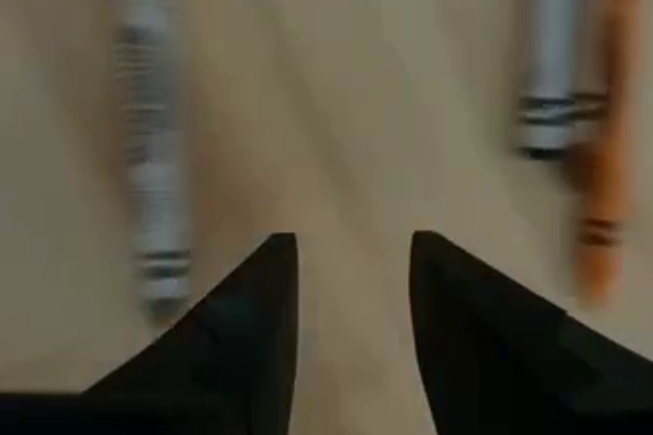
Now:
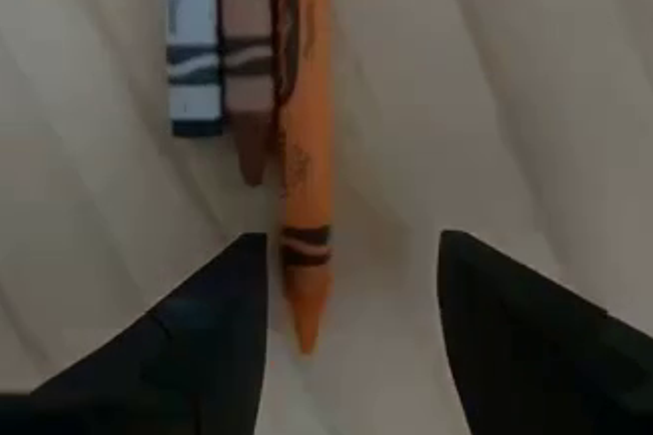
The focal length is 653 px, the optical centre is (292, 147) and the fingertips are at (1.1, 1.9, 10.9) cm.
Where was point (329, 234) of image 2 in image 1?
[622, 224]
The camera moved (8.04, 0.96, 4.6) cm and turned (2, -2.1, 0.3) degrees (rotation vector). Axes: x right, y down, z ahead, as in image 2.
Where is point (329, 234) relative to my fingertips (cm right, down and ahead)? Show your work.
In image 1: (622, 224)
Lens distortion: small
With the camera's turn undone = (622, 224) rotated by (-2, 2.1, -0.3) degrees = (655, 247)
Disparity in x = 655 - 329 = 326 px
Pixels from centre = 655 - 292 = 363 px
Depth = (focal length * move right - pixels from centre * move ahead) / disparity = (653 * 8.04 - 363 * 4.6) / 326 = (5250.12 - 1669.8) / 326 = 3580.32 / 326 = 11.0 cm
Right of the camera = (x - centre x) * depth / focal length = (329 - 292) * 11.0 / 653 = 0.6 cm
Down from the camera = (y - centre y) * depth / focal length = (234 - 147) * 11.0 / 653 = 1.5 cm
Offset = (right, down, depth) - fingertips = (0.6, 1.5, 11.0) - (1.1, 1.9, 10.9) = (-0.5, -0.4, 0.1) cm
Would closing now pinch that exact spot? yes
